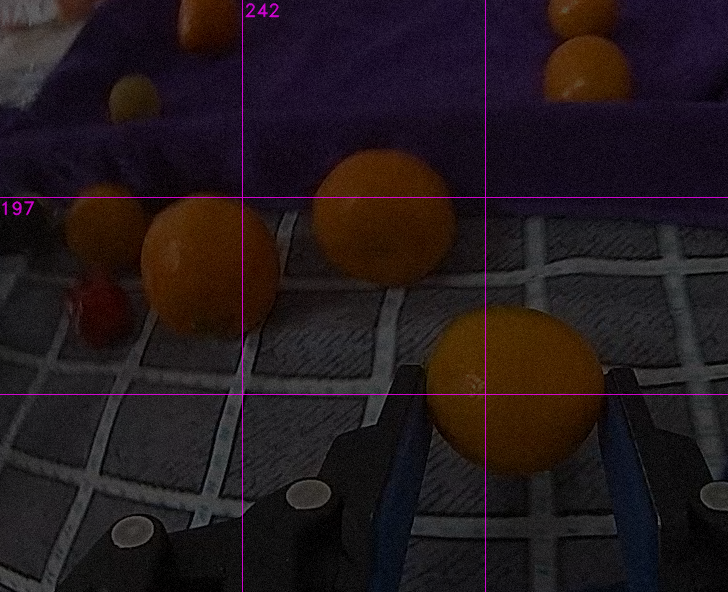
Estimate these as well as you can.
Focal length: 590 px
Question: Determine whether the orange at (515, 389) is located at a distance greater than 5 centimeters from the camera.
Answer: yep

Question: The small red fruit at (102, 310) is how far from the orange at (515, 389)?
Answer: 14.4 centimeters

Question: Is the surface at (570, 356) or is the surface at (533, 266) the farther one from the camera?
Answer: the surface at (533, 266)

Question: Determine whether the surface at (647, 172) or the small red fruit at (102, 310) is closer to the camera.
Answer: the surface at (647, 172)

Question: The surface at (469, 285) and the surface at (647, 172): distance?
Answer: 6.3 centimeters

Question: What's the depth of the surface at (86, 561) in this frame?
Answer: 6.7 centimeters

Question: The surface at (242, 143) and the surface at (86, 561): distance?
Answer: 15.3 centimeters

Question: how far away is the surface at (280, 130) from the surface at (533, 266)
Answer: 9.2 centimeters

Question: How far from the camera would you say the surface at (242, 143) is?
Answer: 19.4 centimeters

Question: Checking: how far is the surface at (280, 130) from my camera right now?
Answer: 18.7 centimeters

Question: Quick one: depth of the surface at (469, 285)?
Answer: 17.2 centimeters

